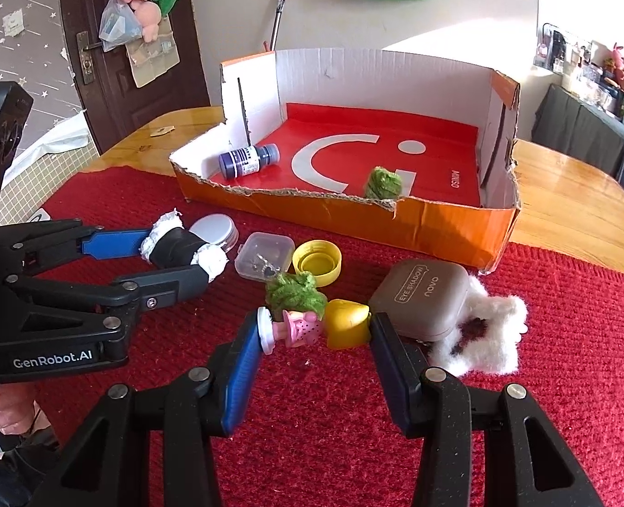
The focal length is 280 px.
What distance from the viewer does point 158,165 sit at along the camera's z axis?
34.3 cm

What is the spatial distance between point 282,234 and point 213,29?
5.468ft

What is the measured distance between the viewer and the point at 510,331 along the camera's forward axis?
0.389 ft

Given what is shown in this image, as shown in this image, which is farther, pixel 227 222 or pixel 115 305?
pixel 227 222

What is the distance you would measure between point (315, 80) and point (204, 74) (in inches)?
61.74

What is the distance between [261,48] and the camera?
3.901 ft

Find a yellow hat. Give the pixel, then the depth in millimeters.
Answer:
(347, 325), 111 millimeters

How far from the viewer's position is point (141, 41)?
0.890m

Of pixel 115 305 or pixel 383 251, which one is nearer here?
pixel 115 305

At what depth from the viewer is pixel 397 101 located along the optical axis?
0.299m

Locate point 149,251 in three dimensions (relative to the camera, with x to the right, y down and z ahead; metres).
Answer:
(-0.100, -0.001, 0.154)

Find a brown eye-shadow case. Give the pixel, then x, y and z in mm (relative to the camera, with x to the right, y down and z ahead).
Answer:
(418, 304), at (53, 25, 131)

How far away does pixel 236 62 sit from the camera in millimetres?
253

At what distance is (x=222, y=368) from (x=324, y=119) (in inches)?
13.71

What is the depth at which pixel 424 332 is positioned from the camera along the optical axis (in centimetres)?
12.5

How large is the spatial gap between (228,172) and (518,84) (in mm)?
257

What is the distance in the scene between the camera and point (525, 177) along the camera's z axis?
10.23 inches

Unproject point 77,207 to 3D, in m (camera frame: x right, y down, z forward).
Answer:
(-0.327, -0.061, 0.290)

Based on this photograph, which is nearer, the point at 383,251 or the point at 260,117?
the point at 383,251
